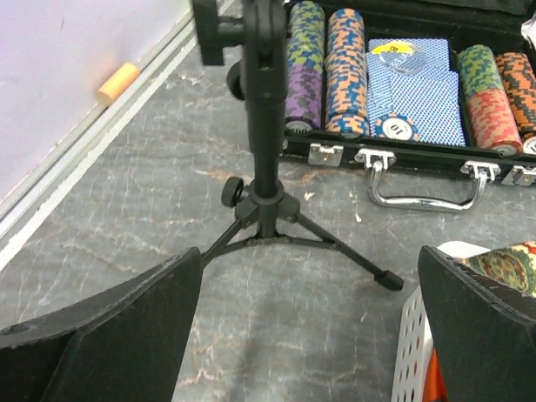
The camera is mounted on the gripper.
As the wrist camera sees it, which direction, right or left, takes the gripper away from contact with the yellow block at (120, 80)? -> right
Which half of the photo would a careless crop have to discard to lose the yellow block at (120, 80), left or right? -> left
